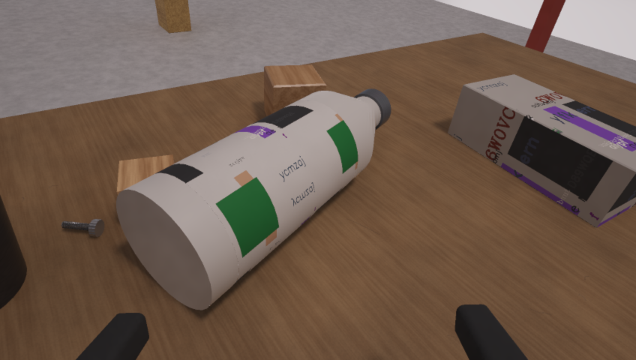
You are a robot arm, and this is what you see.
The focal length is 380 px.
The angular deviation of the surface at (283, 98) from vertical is 0°.
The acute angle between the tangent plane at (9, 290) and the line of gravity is 5°.
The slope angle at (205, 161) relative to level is 5°.
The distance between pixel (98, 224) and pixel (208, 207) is 3.7 inches.
